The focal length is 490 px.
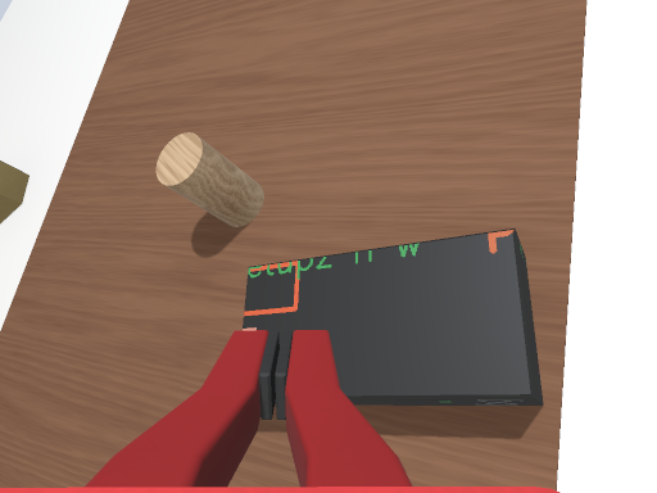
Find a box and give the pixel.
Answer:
(413,319)

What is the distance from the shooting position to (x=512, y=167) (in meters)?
0.184

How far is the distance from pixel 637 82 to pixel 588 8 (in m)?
0.041

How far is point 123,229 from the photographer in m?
0.275

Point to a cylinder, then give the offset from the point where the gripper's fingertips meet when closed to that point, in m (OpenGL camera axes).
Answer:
(209, 180), offset (-0.039, 0.050, -0.097)

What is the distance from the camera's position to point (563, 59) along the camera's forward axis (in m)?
0.189

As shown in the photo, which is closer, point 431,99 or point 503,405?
point 503,405

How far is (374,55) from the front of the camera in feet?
0.769

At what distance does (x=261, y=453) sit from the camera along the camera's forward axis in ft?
0.623

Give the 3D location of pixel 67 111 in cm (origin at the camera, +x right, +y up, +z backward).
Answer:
(-18.6, 9.7, -35.2)

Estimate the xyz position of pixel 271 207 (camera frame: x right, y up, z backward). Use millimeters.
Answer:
(-27, 18, -231)

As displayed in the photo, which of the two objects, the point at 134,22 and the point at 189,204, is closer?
the point at 189,204

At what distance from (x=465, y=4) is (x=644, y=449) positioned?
0.612 ft

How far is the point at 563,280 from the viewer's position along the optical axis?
0.532 ft

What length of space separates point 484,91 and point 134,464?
0.610 feet

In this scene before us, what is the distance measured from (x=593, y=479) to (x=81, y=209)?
29.0cm

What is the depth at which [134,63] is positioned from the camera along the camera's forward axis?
0.330 metres

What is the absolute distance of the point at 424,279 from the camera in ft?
0.505

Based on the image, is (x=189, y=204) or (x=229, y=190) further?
(x=189, y=204)
